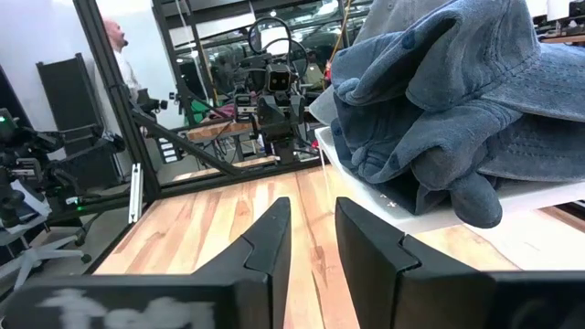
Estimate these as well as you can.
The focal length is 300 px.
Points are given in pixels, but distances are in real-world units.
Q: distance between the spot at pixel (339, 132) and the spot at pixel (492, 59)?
roughly 15.0 cm

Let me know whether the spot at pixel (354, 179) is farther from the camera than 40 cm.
no

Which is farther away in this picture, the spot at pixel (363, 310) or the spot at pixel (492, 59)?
the spot at pixel (492, 59)

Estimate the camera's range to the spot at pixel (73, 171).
roughly 84.1 cm

